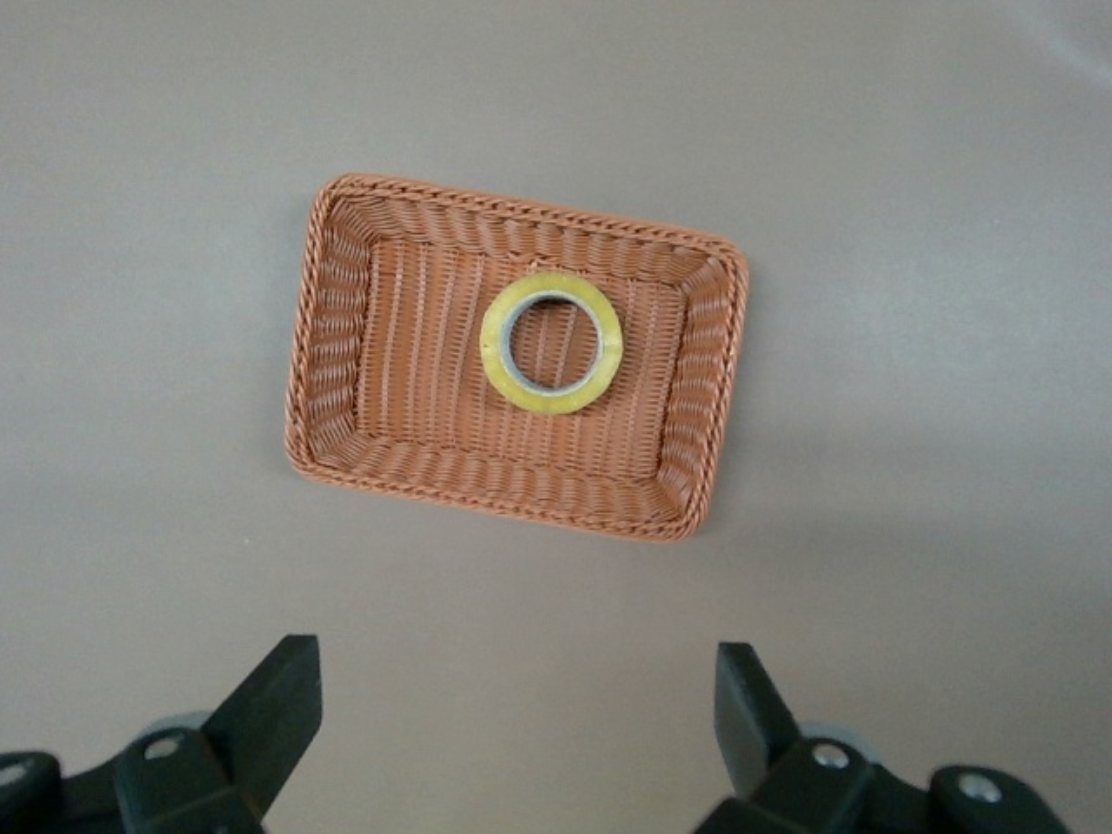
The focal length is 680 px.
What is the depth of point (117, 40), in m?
0.565
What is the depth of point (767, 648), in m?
0.611
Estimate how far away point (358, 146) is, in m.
0.571
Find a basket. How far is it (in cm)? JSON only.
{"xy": [332, 348], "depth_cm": 55.9}
